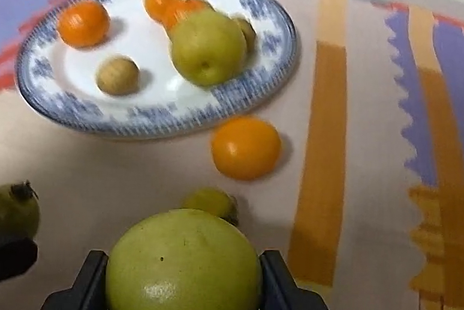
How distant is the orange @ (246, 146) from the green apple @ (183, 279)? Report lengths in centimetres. approximately 10 cm
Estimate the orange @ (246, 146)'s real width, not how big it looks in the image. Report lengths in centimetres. approximately 4 cm
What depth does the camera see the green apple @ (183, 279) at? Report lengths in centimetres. approximately 9 cm
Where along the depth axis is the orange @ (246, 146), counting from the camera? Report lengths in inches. approximately 7 in
